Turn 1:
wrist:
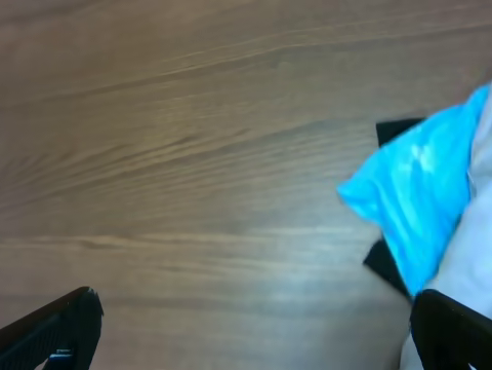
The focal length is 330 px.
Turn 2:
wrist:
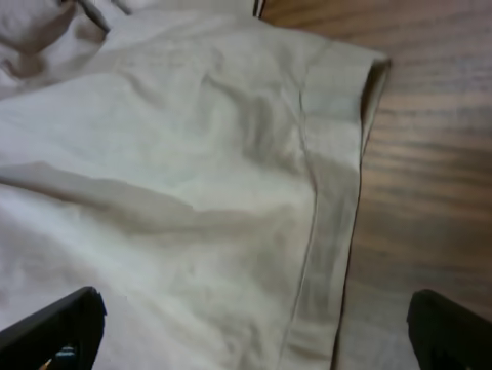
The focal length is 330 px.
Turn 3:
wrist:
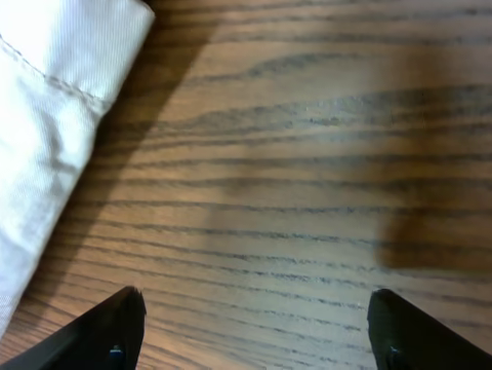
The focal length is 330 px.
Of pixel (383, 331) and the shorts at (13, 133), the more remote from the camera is the shorts at (13, 133).
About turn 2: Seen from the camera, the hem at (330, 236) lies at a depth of seventeen centimetres.
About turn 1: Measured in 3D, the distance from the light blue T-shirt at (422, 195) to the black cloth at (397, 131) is seven centimetres.
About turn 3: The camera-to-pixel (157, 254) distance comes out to fourteen centimetres.
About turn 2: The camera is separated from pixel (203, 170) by twenty-one centimetres.
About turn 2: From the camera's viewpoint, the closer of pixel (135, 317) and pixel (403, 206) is pixel (403, 206).
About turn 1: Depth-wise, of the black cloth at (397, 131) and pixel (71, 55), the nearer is the black cloth at (397, 131).
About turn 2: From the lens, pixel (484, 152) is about thirteen centimetres away.
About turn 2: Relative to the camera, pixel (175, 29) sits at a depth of twenty-one centimetres.
